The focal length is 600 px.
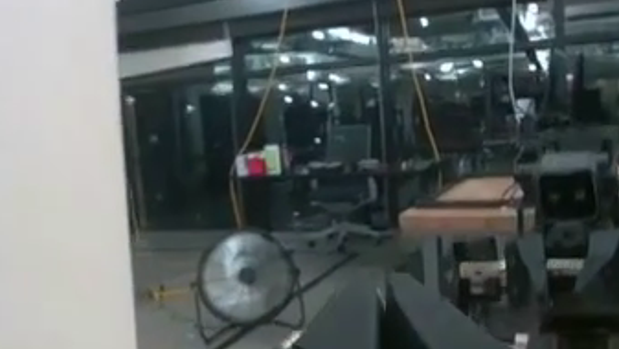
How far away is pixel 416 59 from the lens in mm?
3750

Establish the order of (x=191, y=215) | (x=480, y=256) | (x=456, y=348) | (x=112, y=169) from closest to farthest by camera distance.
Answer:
(x=456, y=348) → (x=112, y=169) → (x=480, y=256) → (x=191, y=215)

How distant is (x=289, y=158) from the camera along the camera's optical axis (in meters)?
4.093

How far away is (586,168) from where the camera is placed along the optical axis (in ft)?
1.437

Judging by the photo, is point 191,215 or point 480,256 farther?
point 191,215

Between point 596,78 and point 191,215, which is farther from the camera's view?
point 191,215

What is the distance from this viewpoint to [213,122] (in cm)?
435.4

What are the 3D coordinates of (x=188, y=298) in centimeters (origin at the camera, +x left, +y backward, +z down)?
(73.3, -363.6, 75.6)

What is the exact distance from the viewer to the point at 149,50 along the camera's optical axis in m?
4.493

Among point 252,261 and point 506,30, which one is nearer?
point 252,261

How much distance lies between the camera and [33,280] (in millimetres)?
212

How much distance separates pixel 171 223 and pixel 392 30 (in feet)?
7.122

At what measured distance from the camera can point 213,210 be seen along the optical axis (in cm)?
439.3

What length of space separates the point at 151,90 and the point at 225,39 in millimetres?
721

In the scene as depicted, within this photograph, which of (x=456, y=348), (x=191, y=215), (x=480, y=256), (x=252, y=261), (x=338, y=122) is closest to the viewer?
(x=456, y=348)

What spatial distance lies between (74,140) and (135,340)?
0.099 metres

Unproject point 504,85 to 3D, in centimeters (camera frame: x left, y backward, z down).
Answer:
(-117.6, -354.9, -53.6)

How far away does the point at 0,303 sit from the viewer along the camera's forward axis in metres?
0.203

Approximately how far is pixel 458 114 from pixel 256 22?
1531mm

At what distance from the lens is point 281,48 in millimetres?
4098

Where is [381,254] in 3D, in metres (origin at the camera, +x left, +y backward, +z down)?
(-0.447, -3.658, 0.496)

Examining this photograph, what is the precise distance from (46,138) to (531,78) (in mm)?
3607

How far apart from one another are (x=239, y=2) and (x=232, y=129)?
876 millimetres
